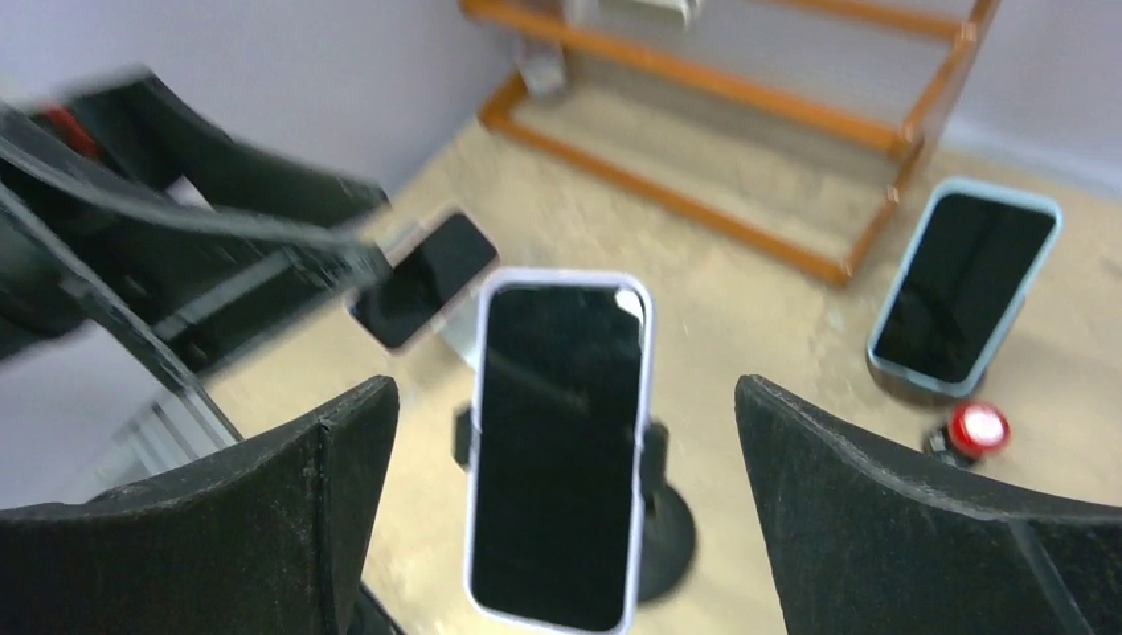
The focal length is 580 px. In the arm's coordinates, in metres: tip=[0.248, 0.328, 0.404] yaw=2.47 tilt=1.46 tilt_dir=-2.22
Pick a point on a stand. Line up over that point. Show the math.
Stand: at (667, 528)
Going straight down, the gripper lands at: (628, 491)
Offset right in the image ≈ -0.010 m, after correcting for the viewing angle (in raw pixels, the point is right of the landing spot)
Offset up in the image ≈ 0.045 m, after correcting for the viewing angle (in raw pixels, the point is below the landing spot)
Image right, in the arm's axes = (cos(yaw), sin(yaw)) = (cos(2.47), sin(2.47)) = (-0.783, 0.622)
Image up, in the arm's axes = (-sin(yaw), cos(yaw)) = (-0.622, -0.783)
Move = offset right * image right + offset up * image up = -0.010 * (-0.783, 0.622) + 0.045 * (-0.622, -0.783) = (-0.020, -0.041) m
Goal = tip + move = (0.248, 0.328) + (-0.020, -0.041) = (0.228, 0.287) m
Distance to move = sqrt((-0.020)^2 + (-0.041)^2) = 0.046 m
Lined up before the move (within 0.02 m)? 0.046 >= 0.02, so no
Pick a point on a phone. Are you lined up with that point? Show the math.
Phone: at (566, 320)
Going straight down, the gripper lands at: (628, 491)
Offset right in the image ≈ -0.016 m
Offset up in the image ≈ 0.062 m
Image right, in the arm's axes = (cos(yaw), sin(yaw)) = (cos(2.47), sin(2.47)) = (-0.783, 0.622)
Image up, in the arm's axes = (-sin(yaw), cos(yaw)) = (-0.622, -0.783)
Move = offset right * image right + offset up * image up = -0.016 * (-0.783, 0.622) + 0.062 * (-0.622, -0.783) = (-0.026, -0.058) m
Goal = tip + move = (0.248, 0.328) + (-0.026, -0.058) = (0.222, 0.270) m
Distance to move = sqrt((-0.026)^2 + (-0.058)^2) = 0.064 m
Lined up (within 0.02 m)? 0.064 >= 0.02, so no
